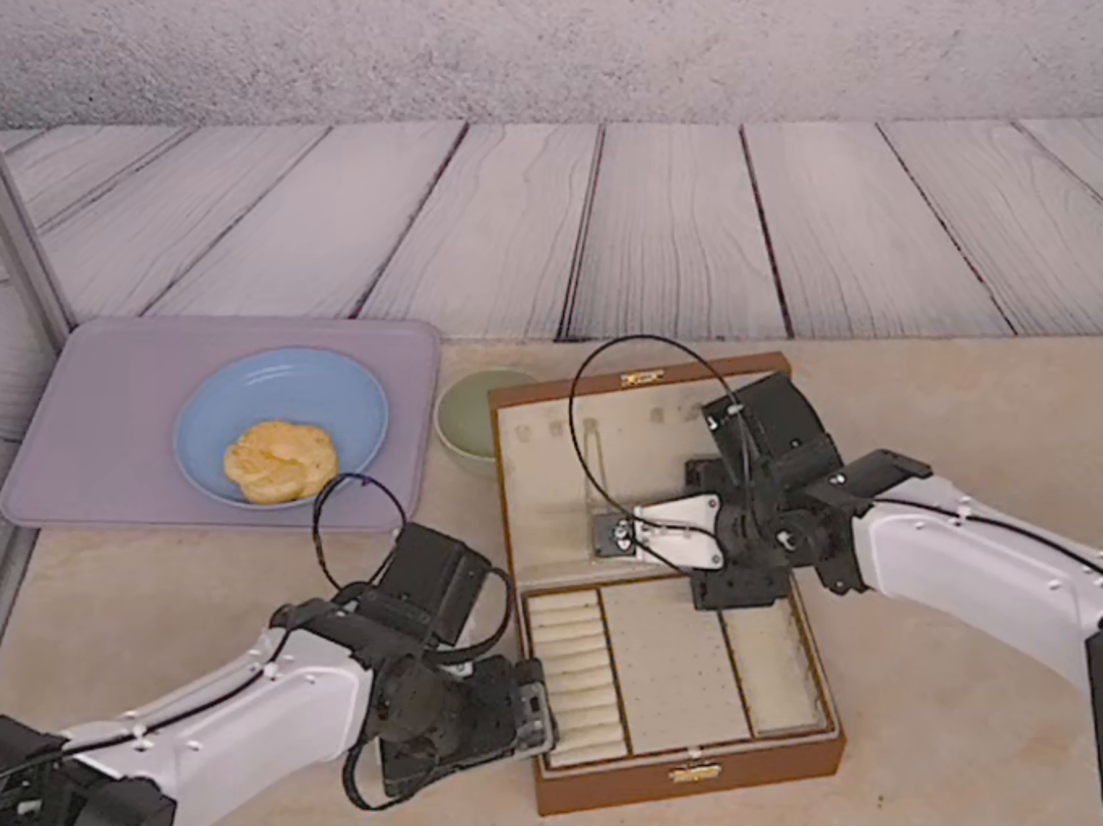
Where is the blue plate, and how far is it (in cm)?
(270, 382), 119.0 cm
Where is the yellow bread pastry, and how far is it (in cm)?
(275, 461), 109.6 cm
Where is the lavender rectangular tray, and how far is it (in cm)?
(128, 380), 120.8 cm
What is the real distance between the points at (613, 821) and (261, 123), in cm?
66.6
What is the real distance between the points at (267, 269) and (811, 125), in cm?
53.4
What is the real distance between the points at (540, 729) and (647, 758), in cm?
10.8
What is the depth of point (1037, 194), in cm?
113.6
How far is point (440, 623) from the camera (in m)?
0.75
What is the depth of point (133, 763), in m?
0.50
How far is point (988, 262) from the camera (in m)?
1.20
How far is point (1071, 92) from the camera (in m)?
1.05
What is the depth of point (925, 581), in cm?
66.2
